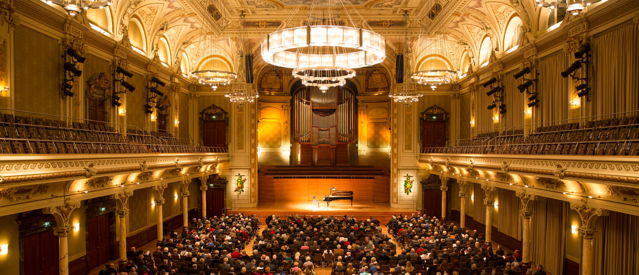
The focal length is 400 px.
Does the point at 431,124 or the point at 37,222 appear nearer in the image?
the point at 37,222

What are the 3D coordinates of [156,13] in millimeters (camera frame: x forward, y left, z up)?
(19250, 7810, 5933)

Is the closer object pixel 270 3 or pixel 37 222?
pixel 37 222

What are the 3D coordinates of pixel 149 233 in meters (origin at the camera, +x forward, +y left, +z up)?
(19.70, 8.33, -4.70)

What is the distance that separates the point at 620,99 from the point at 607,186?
3552mm

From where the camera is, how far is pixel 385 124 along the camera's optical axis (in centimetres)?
3186

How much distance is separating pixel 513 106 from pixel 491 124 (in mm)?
2386

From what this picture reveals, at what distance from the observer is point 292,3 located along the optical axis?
20.6m

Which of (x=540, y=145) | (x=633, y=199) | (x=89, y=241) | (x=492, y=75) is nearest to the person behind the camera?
(x=633, y=199)

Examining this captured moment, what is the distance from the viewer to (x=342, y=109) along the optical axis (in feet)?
102

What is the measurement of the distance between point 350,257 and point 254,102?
51.9 ft

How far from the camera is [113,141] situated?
14852 millimetres

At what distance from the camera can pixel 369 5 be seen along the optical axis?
21.1 metres

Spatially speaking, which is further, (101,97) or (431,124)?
(431,124)

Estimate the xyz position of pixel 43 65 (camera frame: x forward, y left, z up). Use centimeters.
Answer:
(1251, 858, 224)

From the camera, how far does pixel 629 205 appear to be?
29.5 ft

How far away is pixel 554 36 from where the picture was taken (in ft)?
47.9

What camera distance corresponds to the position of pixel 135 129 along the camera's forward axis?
18.4m

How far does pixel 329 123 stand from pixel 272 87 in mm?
5444

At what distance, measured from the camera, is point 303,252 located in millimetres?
14219

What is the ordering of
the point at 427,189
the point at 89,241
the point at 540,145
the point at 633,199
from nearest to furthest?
the point at 633,199 < the point at 540,145 < the point at 89,241 < the point at 427,189

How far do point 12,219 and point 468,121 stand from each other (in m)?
22.2

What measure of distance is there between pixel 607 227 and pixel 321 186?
61.2 ft
